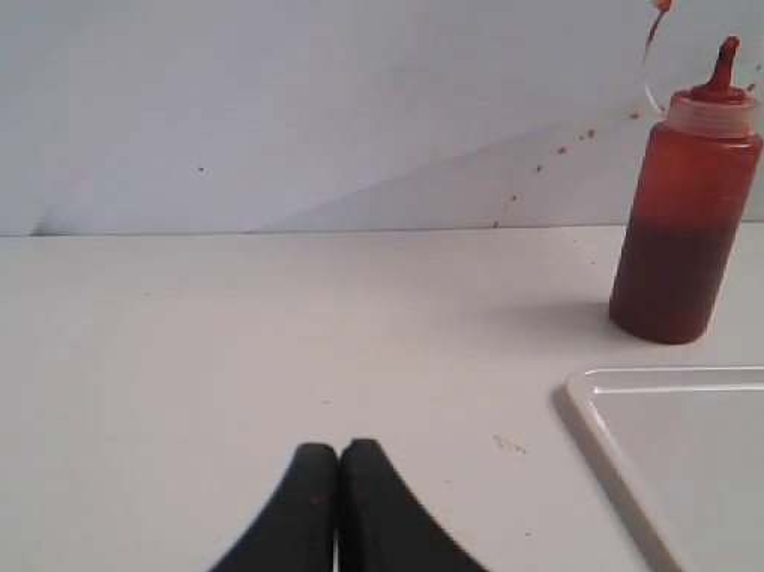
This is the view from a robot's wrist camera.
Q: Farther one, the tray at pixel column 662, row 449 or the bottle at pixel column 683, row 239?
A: bottle
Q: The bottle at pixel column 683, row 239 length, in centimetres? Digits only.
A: 20.3
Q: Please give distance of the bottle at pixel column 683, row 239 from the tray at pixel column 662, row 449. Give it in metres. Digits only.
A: 0.155
